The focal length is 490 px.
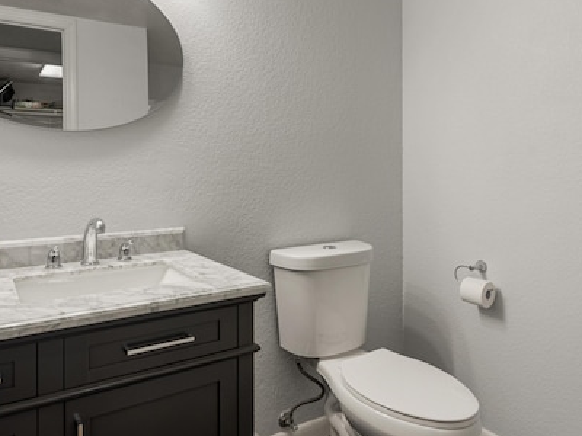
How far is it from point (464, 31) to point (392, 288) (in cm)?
121

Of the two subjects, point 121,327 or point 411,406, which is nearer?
point 121,327

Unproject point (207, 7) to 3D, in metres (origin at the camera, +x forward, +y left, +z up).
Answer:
(1.75, 0.31, 0.77)

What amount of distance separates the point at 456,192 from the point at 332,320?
0.81 m

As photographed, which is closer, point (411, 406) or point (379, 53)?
point (411, 406)

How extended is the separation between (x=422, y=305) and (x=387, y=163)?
0.69 metres

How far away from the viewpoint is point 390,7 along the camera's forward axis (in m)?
2.32

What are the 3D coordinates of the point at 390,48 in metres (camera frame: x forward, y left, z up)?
(2.33, -0.47, 0.81)

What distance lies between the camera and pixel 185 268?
4.90 ft

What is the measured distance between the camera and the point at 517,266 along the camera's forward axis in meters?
1.98

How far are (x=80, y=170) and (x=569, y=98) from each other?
1709mm

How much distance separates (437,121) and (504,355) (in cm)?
103

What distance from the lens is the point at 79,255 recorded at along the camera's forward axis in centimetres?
154

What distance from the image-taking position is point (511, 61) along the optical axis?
1944 millimetres

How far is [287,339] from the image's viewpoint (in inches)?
76.2

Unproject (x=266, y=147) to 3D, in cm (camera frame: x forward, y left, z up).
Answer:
(196, 10, 29)

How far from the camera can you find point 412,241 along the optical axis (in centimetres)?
240

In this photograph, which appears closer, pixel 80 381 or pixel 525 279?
pixel 80 381

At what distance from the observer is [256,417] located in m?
2.00

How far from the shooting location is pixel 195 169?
1.78 metres

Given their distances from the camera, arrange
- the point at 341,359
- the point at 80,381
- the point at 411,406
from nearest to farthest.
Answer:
the point at 80,381, the point at 411,406, the point at 341,359

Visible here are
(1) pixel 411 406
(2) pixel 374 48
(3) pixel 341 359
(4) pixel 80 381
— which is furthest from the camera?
(2) pixel 374 48

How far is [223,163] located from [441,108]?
1044 mm
